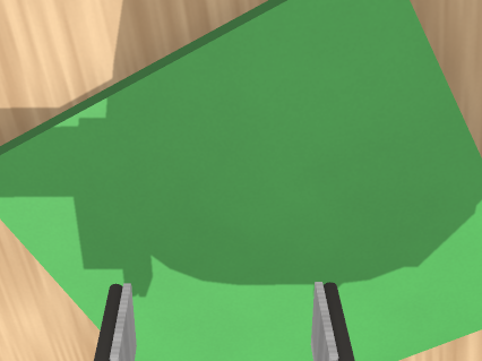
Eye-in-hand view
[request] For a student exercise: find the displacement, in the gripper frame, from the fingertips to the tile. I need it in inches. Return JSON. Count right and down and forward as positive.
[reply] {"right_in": 0.4, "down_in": -0.9, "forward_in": 0.4}
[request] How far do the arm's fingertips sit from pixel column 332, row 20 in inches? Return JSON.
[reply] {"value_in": 2.6}
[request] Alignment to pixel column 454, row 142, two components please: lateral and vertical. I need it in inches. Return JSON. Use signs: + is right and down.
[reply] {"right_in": 1.8, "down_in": -1.4}
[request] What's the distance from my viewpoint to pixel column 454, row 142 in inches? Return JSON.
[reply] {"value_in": 5.5}
